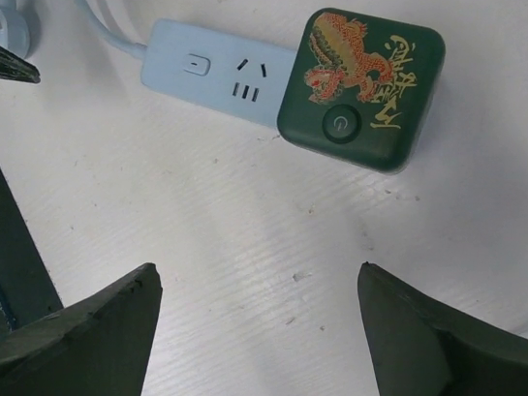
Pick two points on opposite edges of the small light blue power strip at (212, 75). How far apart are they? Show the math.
Physical span ≈ 4.4 cm
Endpoints: (204, 106), (225, 33)
Span in pixels = √((225 − 204)² + (106 − 33)²) = 76 px
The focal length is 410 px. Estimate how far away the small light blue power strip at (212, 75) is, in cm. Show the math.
Depth = focal length × physical span ÷ span in pixels = 410 × 4.4 ÷ 76 = 23.7 cm
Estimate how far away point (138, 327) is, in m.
0.120
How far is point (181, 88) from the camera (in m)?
0.252
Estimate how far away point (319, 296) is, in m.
0.261
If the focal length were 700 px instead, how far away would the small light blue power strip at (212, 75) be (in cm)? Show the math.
Depth = focal length × physical span ÷ span in pixels = 700 × 4.4 ÷ 76 = 40.5 cm
